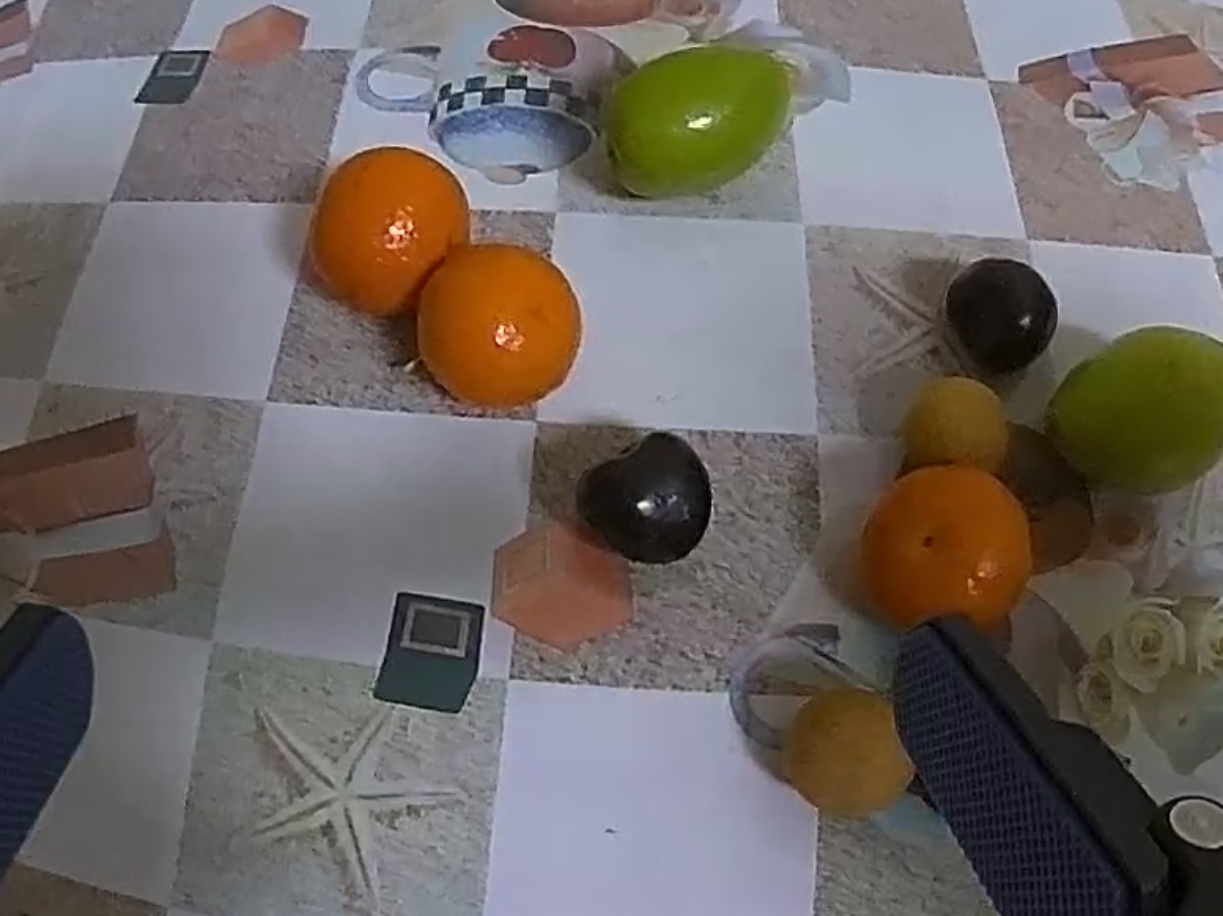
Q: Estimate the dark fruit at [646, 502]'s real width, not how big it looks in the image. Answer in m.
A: Around 0.026 m, I'd say.
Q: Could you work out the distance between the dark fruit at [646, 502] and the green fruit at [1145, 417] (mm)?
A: I get 113 mm.
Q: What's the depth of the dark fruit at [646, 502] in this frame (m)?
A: Somewhere near 0.187 m.
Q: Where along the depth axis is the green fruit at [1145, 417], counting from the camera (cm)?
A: Close to 17.4 cm.
